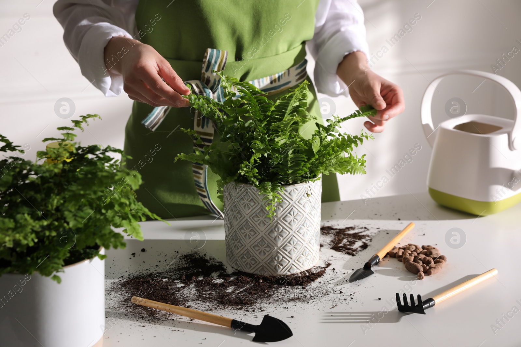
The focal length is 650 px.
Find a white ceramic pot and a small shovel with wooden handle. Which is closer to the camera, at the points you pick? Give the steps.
White ceramic pot: pixel (275, 235), depth ≈ 88.8 cm
Small shovel with wooden handle: pixel (261, 331), depth ≈ 79.3 cm
Compare the depths: 79.3 < 88.8
Closer to the camera: small shovel with wooden handle
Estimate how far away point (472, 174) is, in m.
1.091
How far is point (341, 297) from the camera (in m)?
0.874
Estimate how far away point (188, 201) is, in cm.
114.8
